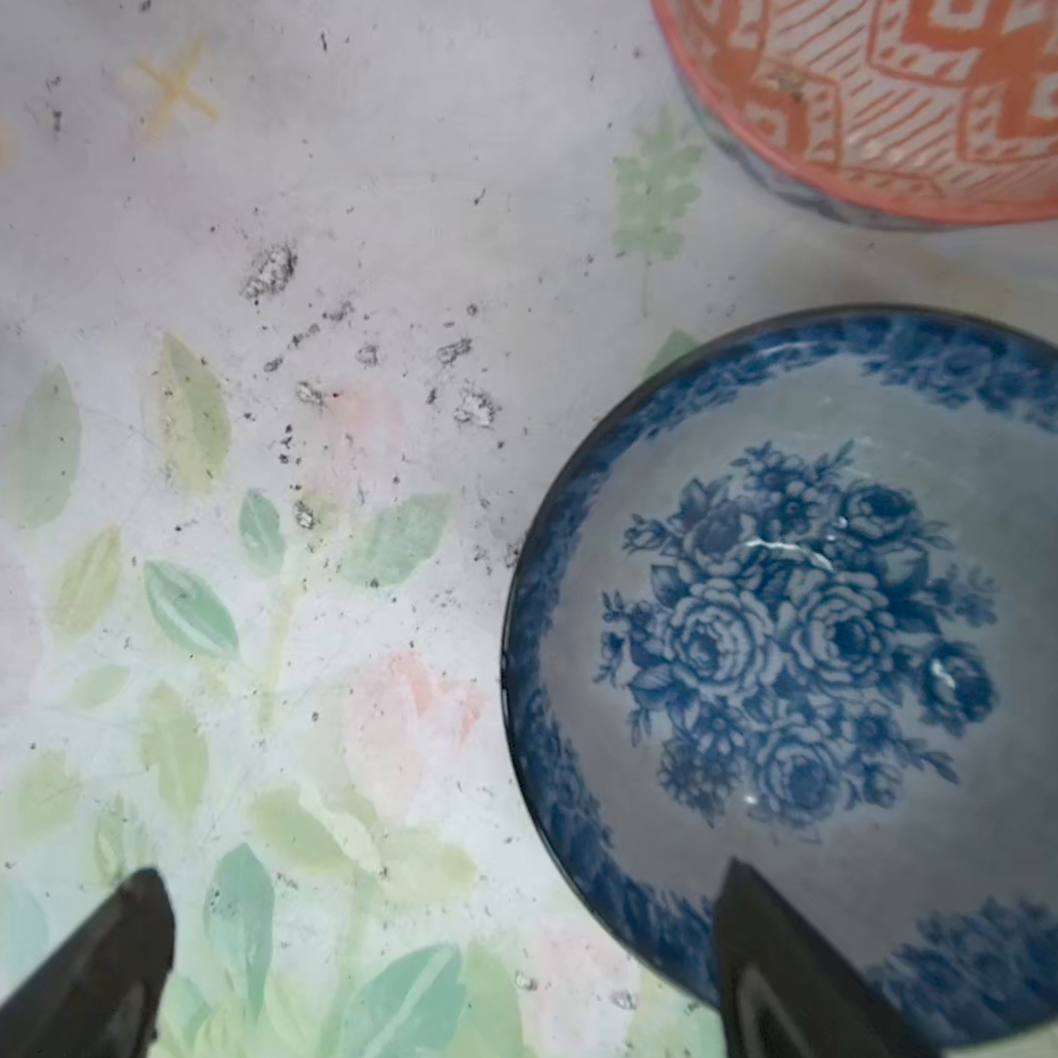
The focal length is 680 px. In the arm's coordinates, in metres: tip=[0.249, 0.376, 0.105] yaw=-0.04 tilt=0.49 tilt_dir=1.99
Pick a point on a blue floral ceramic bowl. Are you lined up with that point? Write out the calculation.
Blue floral ceramic bowl: pixel (887, 674)
Going straight down, the gripper lands at: (511, 707)
Gap right in the image ≈ 0.086 m
Gap up in the image ≈ 0.016 m
Image right, in the arm's axes = (cos(yaw), sin(yaw)) = (cos(-0.04), sin(-0.04)) = (0.999, -0.040)
Image up, in the arm's axes = (-sin(yaw), cos(yaw)) = (0.040, 0.999)
Move = gap right × image right + gap up × image up = 0.086 × (0.999, -0.040) + 0.016 × (0.040, 0.999) = (0.087, 0.013) m
Target = tip + move = (0.249, 0.376) + (0.087, 0.013) = (0.336, 0.389) m
Length of the move = √(0.087² + 0.013²) = 0.088 m
Lined up (within 0.02 m)? 0.088 ≥ 0.02, so no
